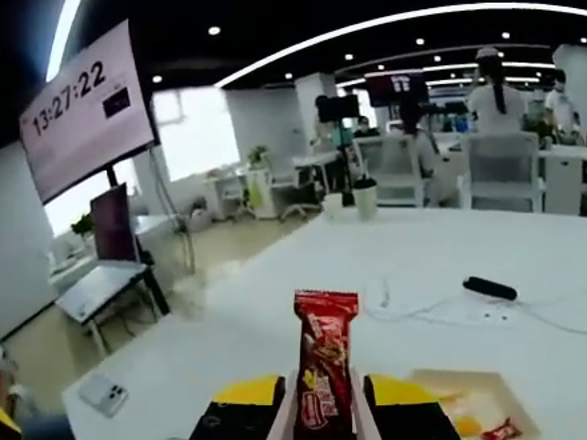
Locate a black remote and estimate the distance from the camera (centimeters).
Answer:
(490, 288), 42.9 centimeters

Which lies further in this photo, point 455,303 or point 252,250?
point 252,250

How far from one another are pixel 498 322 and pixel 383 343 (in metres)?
0.205

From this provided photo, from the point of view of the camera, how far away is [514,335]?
31.7 centimetres

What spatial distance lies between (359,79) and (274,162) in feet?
12.327

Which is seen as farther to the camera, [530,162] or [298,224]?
[298,224]

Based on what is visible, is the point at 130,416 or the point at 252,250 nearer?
the point at 130,416

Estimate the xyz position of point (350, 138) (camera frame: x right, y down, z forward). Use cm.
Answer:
(79.4, -119.7, 391.3)

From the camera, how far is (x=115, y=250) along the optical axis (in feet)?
2.511

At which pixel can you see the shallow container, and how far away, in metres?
[480, 411], 0.218 metres

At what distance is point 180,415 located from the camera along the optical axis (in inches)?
13.37

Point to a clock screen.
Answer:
(87, 108)

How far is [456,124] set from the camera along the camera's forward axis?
15.822ft

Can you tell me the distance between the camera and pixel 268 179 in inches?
154.99

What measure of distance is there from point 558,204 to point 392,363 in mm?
2657

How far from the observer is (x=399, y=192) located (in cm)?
193.6

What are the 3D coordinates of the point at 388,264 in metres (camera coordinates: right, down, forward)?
(0.229, 0.107, 0.649)

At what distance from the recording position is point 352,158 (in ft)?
13.927

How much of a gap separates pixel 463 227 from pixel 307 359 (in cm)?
80.1

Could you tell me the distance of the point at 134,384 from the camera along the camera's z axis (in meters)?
0.418

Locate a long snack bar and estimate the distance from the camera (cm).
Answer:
(323, 368), 11.8 cm
